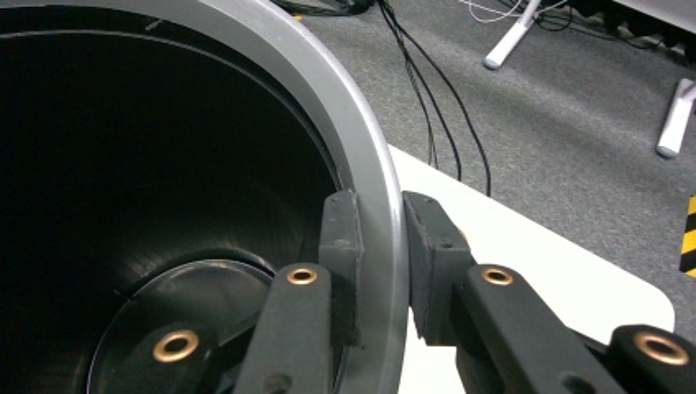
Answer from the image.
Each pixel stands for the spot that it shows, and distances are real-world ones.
Prompt: Measure point (685,204) to point (383,187), straight line.
Response: 1667 mm

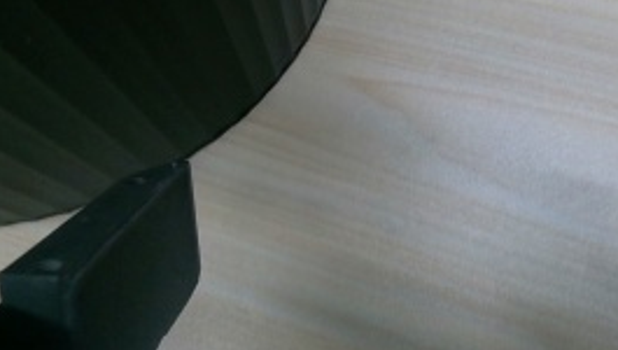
Prompt: Measure point (432,131) to point (108,257), straight line.
Response: 96 mm

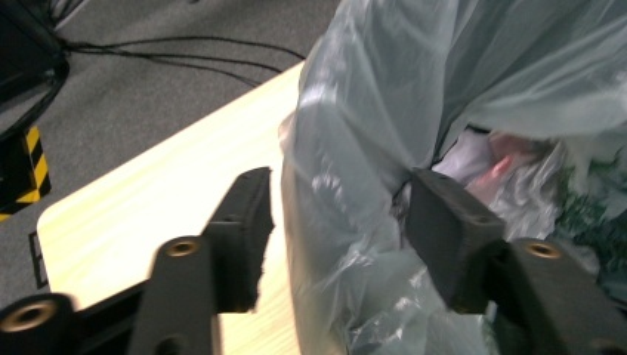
Prompt: Measure point (25,148) to point (558,253), straight line.
Response: 1676 mm

